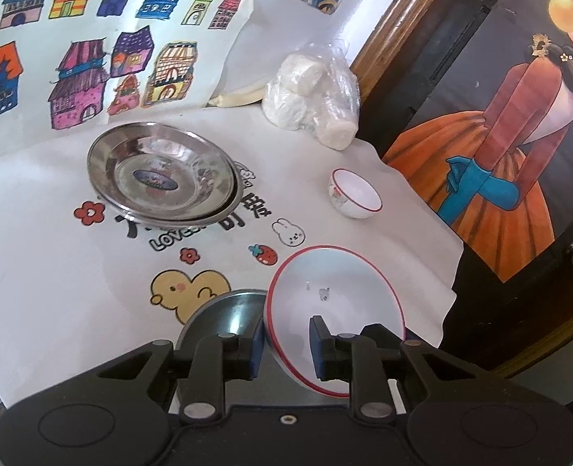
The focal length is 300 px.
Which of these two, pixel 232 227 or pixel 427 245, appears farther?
pixel 427 245

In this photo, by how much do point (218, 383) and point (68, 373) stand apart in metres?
0.163

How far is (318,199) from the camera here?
1.422 feet

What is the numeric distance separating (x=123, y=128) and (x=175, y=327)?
22.8 centimetres

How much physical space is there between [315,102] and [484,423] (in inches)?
21.83

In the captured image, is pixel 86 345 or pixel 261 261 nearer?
pixel 86 345

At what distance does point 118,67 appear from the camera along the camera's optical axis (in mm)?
283

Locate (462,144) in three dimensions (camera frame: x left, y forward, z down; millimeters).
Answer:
(-518, 759, -270)

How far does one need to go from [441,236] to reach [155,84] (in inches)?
22.96

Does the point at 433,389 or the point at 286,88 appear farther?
the point at 286,88

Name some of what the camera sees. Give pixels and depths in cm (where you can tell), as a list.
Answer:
- painting (498, 154): 70.5 cm
- white printed tablecloth (63, 264): 19.7 cm
- small white bowl (355, 193)
- steel dish (220, 312)

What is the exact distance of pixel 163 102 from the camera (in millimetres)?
395

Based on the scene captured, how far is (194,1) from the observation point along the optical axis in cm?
29.0

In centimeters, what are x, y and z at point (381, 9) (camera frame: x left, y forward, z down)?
(-21.9, 54.0, -53.0)

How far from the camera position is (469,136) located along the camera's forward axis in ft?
2.421

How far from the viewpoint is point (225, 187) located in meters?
0.311

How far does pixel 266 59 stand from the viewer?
50.6cm

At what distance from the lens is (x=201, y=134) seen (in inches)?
15.99
